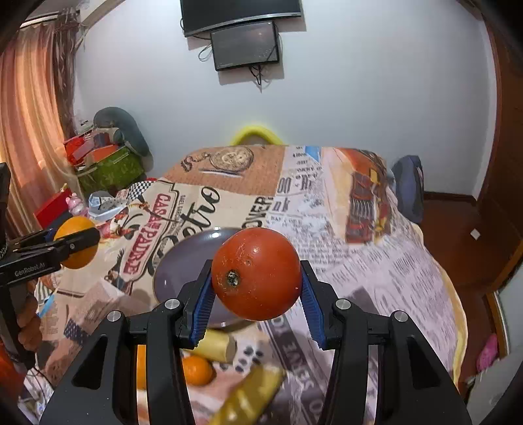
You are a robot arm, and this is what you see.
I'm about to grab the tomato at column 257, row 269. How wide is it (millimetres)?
Approx. 45 mm
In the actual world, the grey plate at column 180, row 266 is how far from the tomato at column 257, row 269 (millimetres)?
Approx. 257 mm
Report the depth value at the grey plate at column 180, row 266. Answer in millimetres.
Approx. 306 mm
